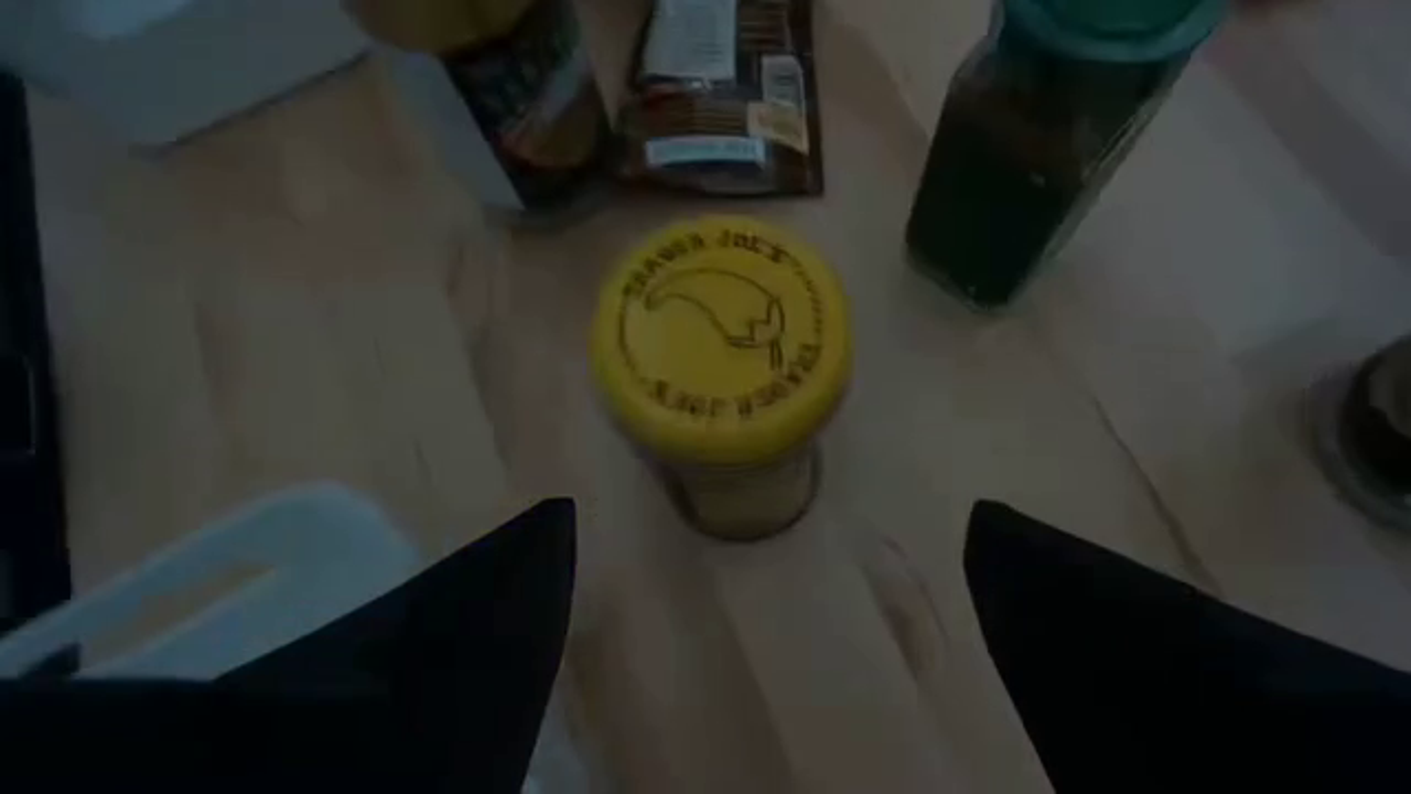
Along the image's vertical axis, the lid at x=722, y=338 is displaced from the green-lidded jar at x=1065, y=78 in this direction: down.
Carrying the lid to the green-lidded jar means a horizontal move to the right in the frame.
